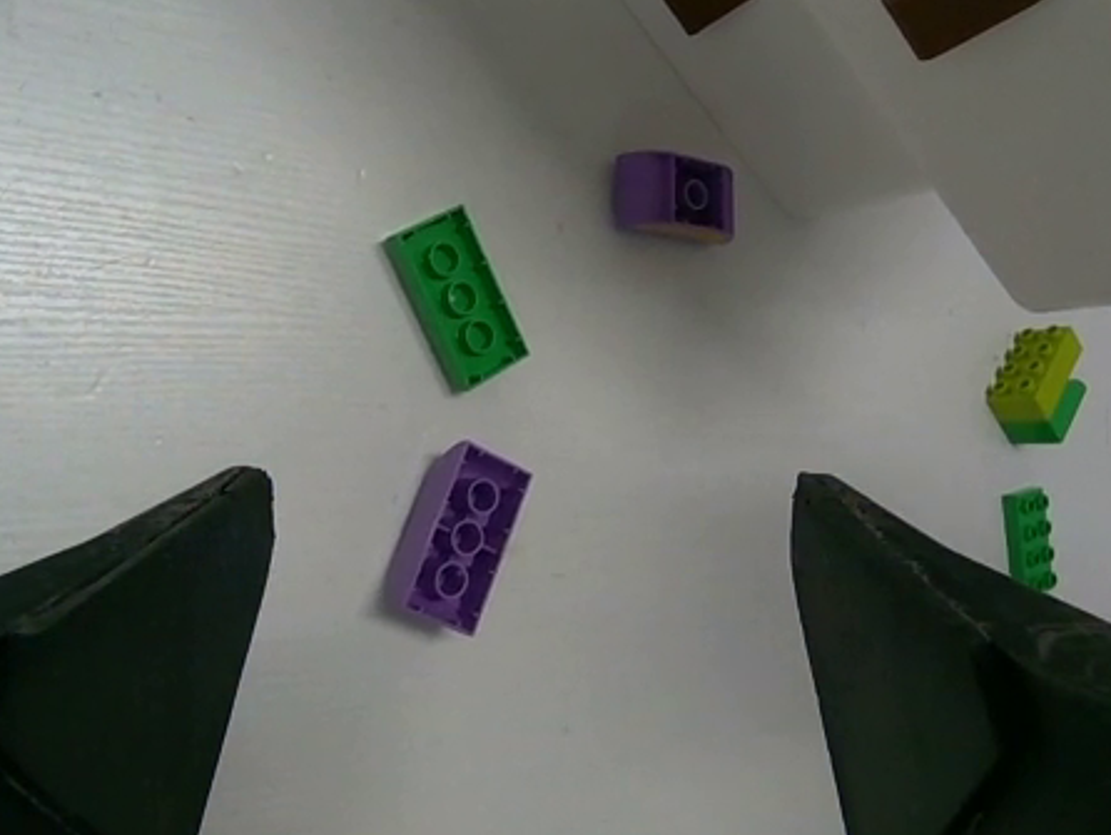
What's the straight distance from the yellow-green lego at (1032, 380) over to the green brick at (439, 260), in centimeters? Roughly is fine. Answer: It's about 39 cm.
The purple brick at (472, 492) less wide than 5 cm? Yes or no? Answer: Yes
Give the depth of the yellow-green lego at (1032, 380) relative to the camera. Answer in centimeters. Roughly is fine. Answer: Roughly 57 cm from the viewpoint.
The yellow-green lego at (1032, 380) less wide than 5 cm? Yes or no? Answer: Yes
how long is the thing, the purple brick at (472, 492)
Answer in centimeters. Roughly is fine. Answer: That's around 6 cm.
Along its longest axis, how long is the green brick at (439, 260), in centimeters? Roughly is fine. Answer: 6 cm.
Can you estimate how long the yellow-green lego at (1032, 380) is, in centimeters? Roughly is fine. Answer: I'd put the yellow-green lego at (1032, 380) at 7 cm.
